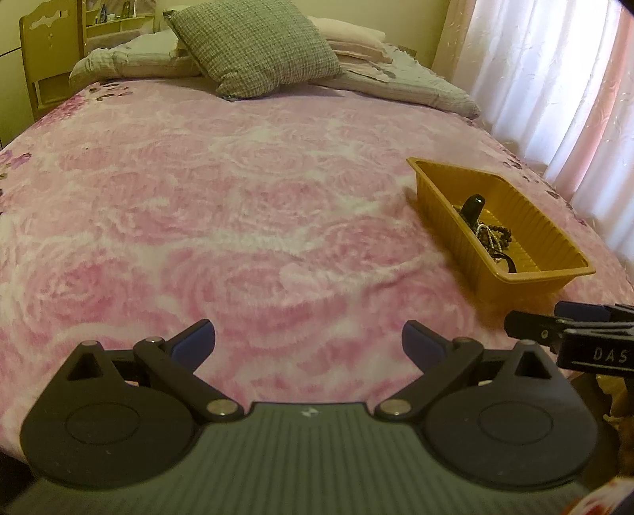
- Depth difference? point (70,265) vs. point (283,409).
[A] 0.15 meters [B] 0.30 meters [C] 0.61 meters [D] 0.07 meters
- A
- Say the depth of point (96,114).
[A] 0.32 meters [B] 0.77 meters [C] 0.50 meters [D] 0.21 meters
- C
- Is point (87,165) at less than 0.21 meters from the camera?
[A] No [B] Yes
- A
- Tell me how much more distant point (243,63) is than point (226,267).
[A] 0.17 meters [B] 0.03 meters [C] 0.37 meters [D] 0.08 meters
- C
- Range to point (157,303)?
[A] 0.92 meters [B] 0.56 meters [C] 0.21 meters [D] 0.34 meters
- C
